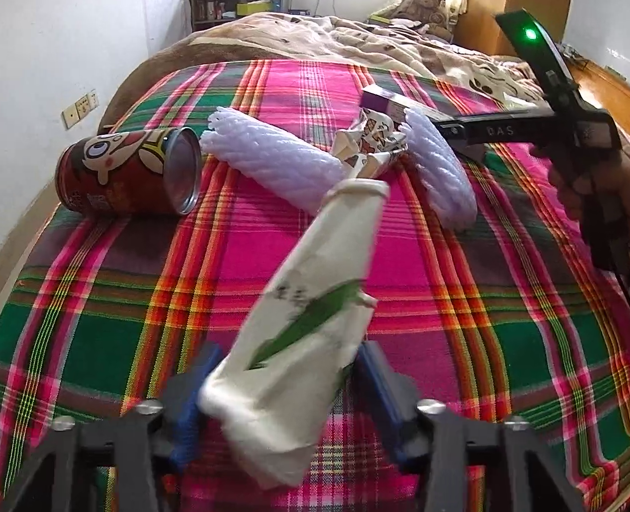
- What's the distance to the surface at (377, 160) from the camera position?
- approximately 17.8 cm
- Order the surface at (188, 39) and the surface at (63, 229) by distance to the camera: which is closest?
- the surface at (63, 229)
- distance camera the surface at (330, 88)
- approximately 33.0 cm
